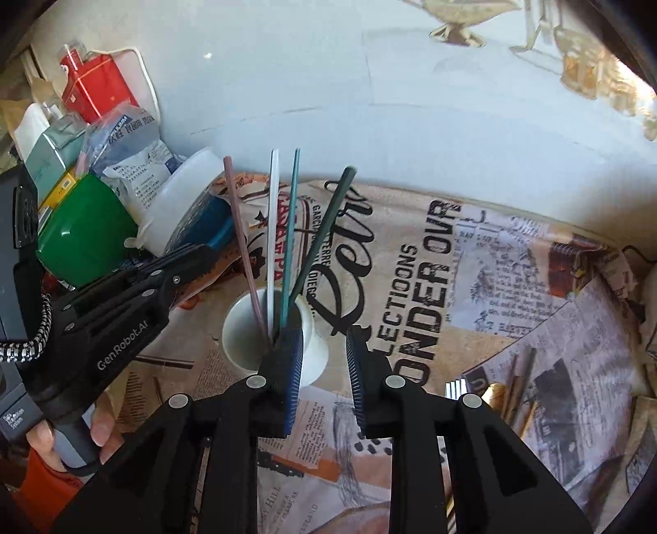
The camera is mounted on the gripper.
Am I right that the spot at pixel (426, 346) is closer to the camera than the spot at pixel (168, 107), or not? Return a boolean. True
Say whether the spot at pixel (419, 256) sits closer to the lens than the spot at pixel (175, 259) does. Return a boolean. False
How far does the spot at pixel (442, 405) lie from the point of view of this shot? 70 millimeters
